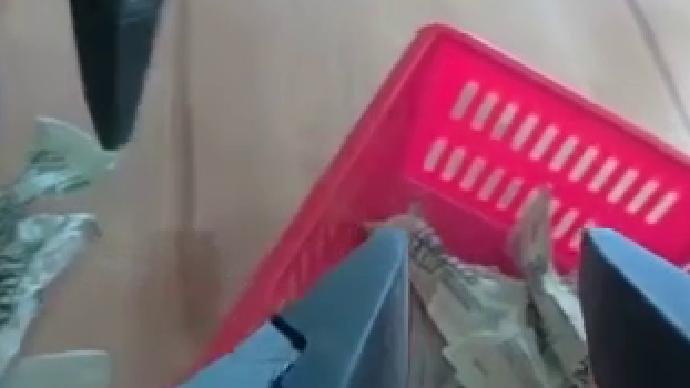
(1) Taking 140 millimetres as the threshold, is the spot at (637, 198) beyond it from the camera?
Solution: yes
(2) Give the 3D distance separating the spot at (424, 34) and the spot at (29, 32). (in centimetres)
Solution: I get 13.2 centimetres.
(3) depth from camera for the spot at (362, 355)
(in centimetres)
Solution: 7.2 centimetres from the camera.
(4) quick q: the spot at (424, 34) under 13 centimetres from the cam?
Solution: no
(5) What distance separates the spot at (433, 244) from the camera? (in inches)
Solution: I'd estimate 8.3 inches.
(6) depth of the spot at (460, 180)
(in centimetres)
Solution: I'd estimate 24.0 centimetres.
